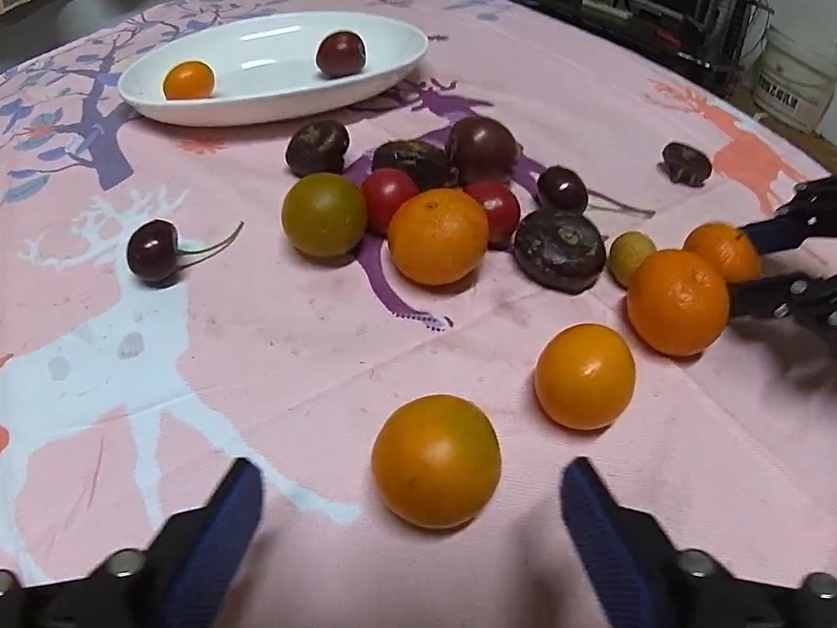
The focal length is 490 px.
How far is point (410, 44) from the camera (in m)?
0.355
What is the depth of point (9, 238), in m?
0.214
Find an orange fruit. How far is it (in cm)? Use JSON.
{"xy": [437, 451], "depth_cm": 12.4}
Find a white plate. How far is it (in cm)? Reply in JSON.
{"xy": [261, 62], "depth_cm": 37.5}
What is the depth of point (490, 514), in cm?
14.4
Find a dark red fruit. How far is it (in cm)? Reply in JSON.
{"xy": [340, 55], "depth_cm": 32.0}
